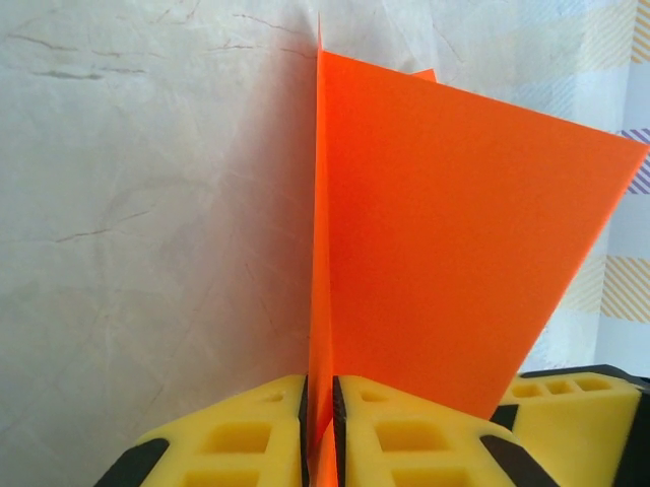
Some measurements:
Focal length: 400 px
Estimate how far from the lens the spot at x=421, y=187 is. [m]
about 0.104 metres
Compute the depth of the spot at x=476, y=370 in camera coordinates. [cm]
about 10.9 centimetres
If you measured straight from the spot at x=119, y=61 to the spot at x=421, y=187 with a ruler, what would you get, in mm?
about 73 millimetres
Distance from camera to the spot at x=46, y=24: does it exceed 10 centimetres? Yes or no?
no
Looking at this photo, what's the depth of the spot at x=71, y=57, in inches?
about 2.6 inches
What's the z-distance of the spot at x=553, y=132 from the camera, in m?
about 0.095 metres
